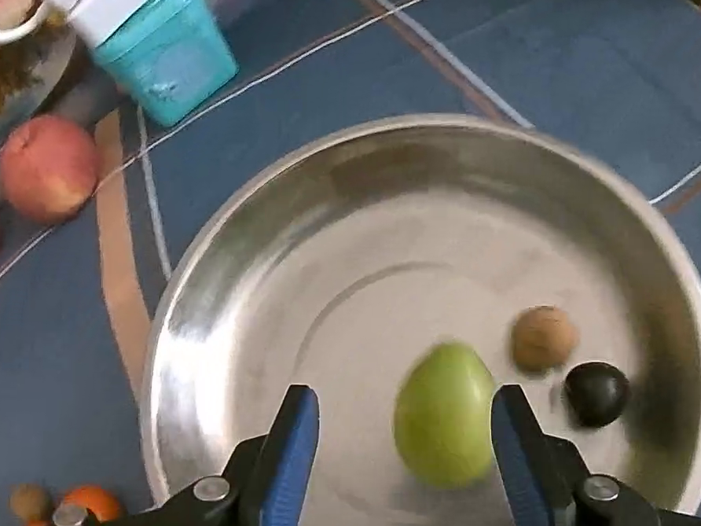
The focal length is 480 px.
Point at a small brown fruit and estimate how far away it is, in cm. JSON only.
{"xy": [543, 338], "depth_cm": 17.8}
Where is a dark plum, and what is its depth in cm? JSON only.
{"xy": [596, 393], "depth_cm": 16.5}
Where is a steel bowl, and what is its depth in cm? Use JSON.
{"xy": [325, 238], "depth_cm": 23.4}
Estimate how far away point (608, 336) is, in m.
0.19
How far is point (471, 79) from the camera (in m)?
0.27
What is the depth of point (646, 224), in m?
0.17
